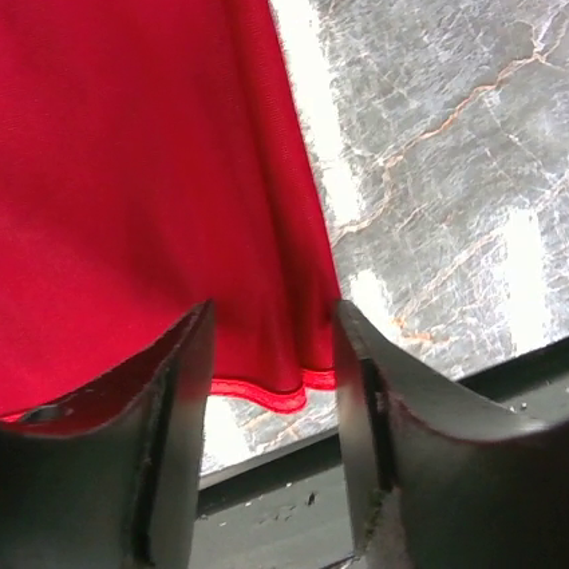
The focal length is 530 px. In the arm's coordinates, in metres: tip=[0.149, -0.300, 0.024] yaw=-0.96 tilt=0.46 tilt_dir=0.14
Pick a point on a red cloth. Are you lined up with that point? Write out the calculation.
Red cloth: at (75, 164)
Spot straight below the gripper: (266, 298)
Gap right in the image ≈ -0.047 m
Gap up in the image ≈ 0.045 m
Image right, in the arm's axes = (cos(yaw), sin(yaw)) = (cos(-0.96), sin(-0.96)) = (0.574, -0.819)
Image up, in the arm's axes = (-sin(yaw), cos(yaw)) = (0.819, 0.574)
Move = gap right × image right + gap up × image up = -0.047 × (0.574, -0.819) + 0.045 × (0.819, 0.574) = (0.010, 0.064) m
New position = tip + move = (0.149, -0.300) + (0.010, 0.064) = (0.159, -0.236) m
Length of the move = √(0.010² + 0.064²) = 0.065 m
Lined up (within 0.02 m)? 0.065 ≥ 0.02, so no
